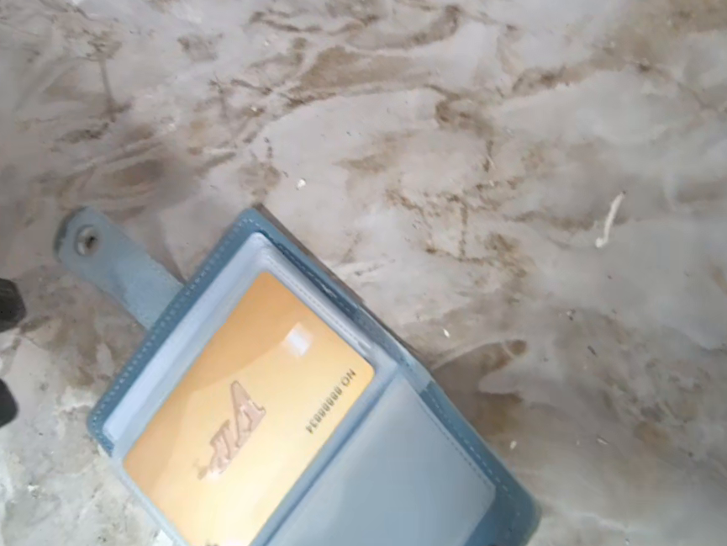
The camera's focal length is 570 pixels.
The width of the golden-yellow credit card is 5 centimeters.
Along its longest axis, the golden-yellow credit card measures 8 centimeters.
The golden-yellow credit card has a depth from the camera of 19 centimeters.
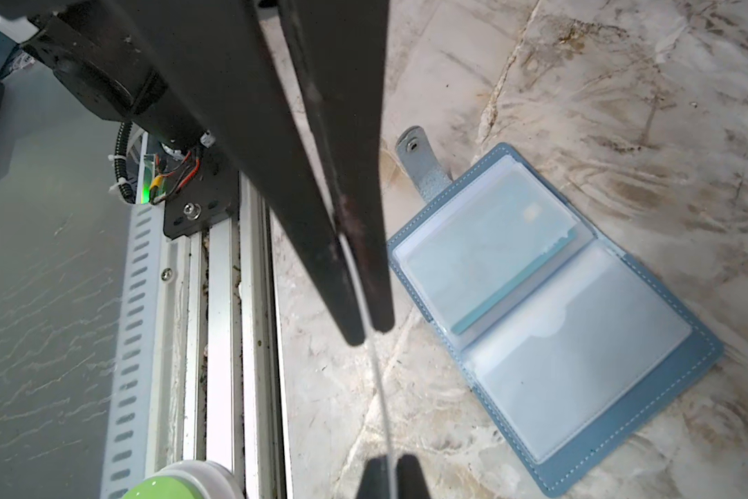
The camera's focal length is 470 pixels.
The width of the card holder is 10 centimeters.
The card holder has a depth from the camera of 23 centimeters.
